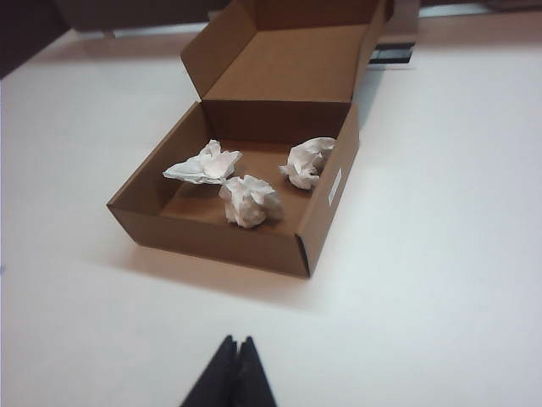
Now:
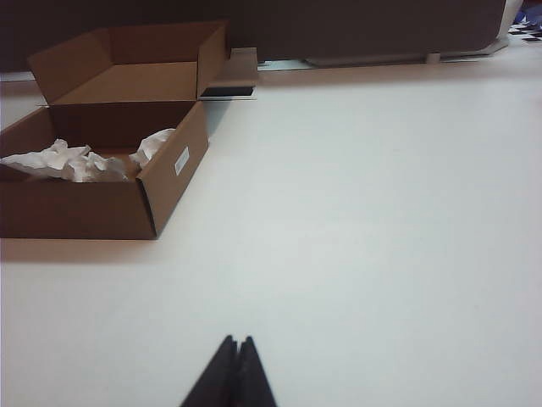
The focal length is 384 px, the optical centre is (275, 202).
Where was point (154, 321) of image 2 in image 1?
[313, 392]
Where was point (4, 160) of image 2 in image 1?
[168, 172]
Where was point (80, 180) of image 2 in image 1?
[237, 205]
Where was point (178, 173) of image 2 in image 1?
[330, 202]
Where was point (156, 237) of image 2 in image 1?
[309, 277]
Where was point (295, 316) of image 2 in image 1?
out of view
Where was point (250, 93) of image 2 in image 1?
[408, 59]
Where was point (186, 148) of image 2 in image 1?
[339, 170]
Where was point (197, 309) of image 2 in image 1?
[355, 388]
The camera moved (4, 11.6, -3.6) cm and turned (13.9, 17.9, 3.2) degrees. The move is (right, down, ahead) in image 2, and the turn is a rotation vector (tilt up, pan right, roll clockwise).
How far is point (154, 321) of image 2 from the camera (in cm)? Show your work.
Same point in image 1: (313, 392)
Lens distortion: small
With the camera's turn undone = (313, 392) rotated by (-13.9, -17.9, -3.2) degrees = (203, 532)
Disparity in y = 532 - 321 = 211 px
Pixels from centre = 532 - 202 = 330 px
Depth = (focal length * move down - pixels from centre * move ahead) / disparity = (384 * 11.6 - 330 * (-3.6)) / 211 = (4454.4 - (-1188)) / 211 = 5642.4 / 211 = 26.7 cm
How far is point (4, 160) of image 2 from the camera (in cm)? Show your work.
Same point in image 1: (168, 172)
Lens distortion: small
With the camera's turn undone = (168, 172) rotated by (-13.9, -17.9, -3.2) degrees = (19, 280)
Disparity in y = 280 - 160 = 120 px
Pixels from centre = 280 - 202 = 78 px
Depth = (focal length * move down - pixels from centre * move ahead) / disparity = (384 * 11.6 - 78 * (-3.6)) / 120 = (4454.4 - (-280.8)) / 120 = 4735.2 / 120 = 39.5 cm
